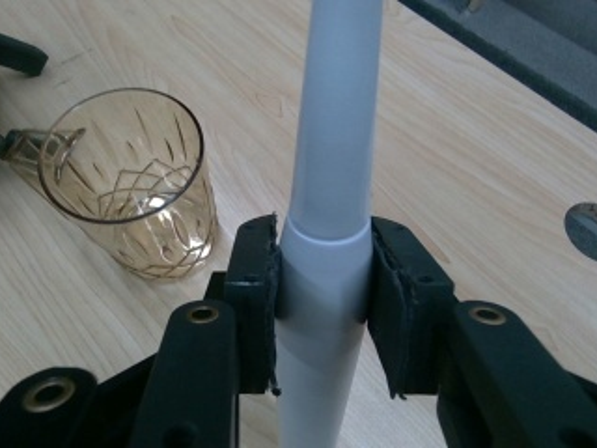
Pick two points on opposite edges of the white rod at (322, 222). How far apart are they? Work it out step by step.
Actual span ≈ 1.8 cm
Endpoints: (285, 221), (370, 225)
Span in pixels = √((370 − 285)² + (225 − 221)²) = 85 px
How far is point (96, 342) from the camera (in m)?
0.249
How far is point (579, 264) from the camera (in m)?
0.287
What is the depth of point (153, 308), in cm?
25.9
